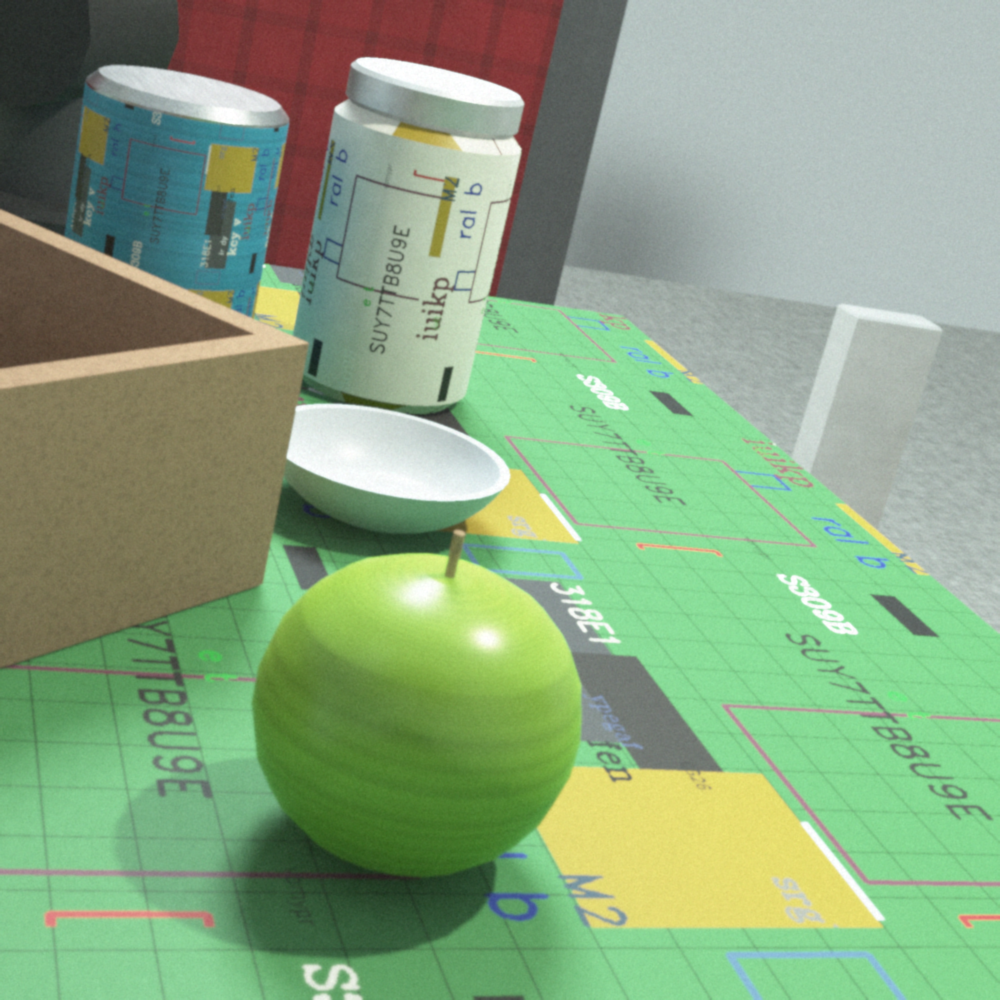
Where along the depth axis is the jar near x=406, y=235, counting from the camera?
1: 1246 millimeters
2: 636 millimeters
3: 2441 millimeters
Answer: 2
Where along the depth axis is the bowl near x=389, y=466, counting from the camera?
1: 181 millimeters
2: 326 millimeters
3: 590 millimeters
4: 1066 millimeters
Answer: 3
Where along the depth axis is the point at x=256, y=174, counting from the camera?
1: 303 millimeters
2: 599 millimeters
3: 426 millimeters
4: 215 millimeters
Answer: 2
